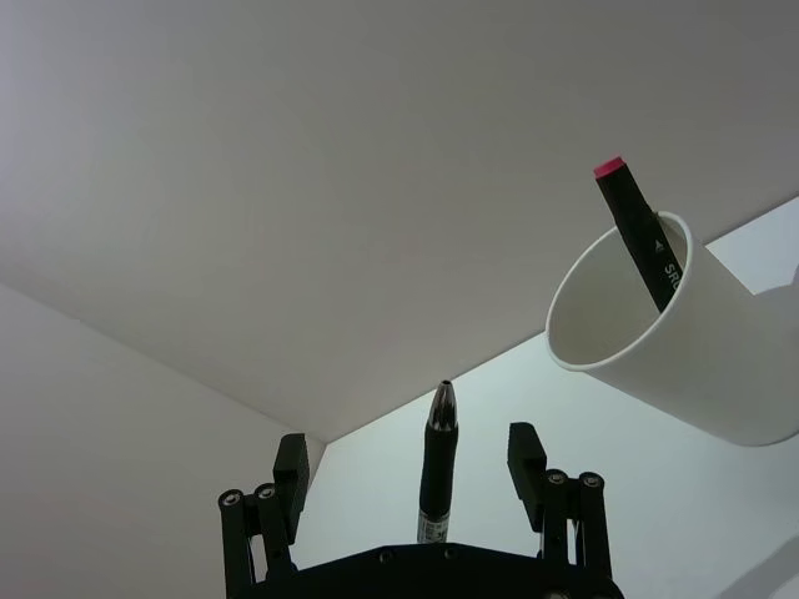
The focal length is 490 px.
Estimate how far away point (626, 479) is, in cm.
33.2
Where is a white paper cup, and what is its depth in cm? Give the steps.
Position in the image: (714, 362)
Edge pixels: (656, 407), (721, 263)
Size in the image = √((721 − 656)² + (407 − 263)²) = 158 px
Physical size ≈ 7.3 cm
Depth = focal length × physical size / size in the image = 490 × 7.3 / 158 = 22.6 cm
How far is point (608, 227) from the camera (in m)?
0.374
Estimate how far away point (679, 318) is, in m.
0.199
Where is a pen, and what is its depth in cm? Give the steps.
Position in the image: (442, 423)
Edge pixels: (423, 460), (453, 463)
Size in the image = √((453 − 423)² + (463 − 460)²) = 30 px
Physical size ≈ 1.0 cm
Depth = focal length × physical size / size in the image = 490 × 1.0 / 30 = 16.3 cm
